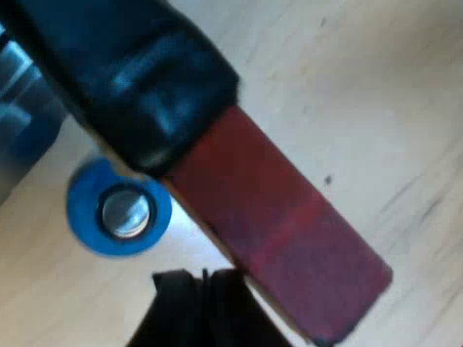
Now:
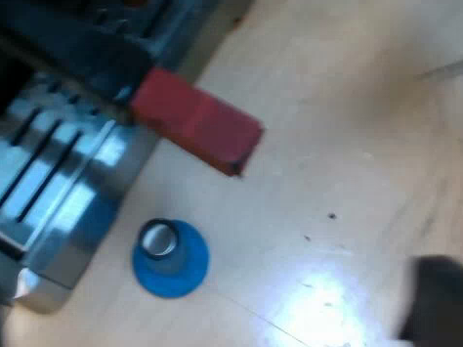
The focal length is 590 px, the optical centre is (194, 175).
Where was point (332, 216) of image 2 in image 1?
[328, 180]
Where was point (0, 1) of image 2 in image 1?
out of view
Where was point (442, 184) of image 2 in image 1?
[459, 162]
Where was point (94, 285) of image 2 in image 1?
[7, 224]
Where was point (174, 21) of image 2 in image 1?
out of view
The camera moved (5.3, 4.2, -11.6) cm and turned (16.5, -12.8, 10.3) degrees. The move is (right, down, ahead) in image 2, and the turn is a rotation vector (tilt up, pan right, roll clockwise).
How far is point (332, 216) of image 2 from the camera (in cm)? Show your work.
Same point in image 1: (328, 180)
Lens distortion: small
With the camera's turn undone = (328, 180) rotated by (-16.5, 12.8, -10.3) degrees = (501, 322)
Shift in x = 501 − 332 = 169 px
Pixels from centre = 501 − 194 = 307 px
Depth = (focal length × move right − pixels from centre × move ahead) ÷ shift = (590 × 5.3 − 307 × (-11.6)) ÷ 169 = (3127 − (-3561.2)) ÷ 169 = 6688.2 ÷ 169 = 39.6 cm
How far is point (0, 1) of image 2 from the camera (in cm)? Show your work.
Same point in image 1: out of view, so can't triangulate
Estimated depth ≈ 22.8 cm
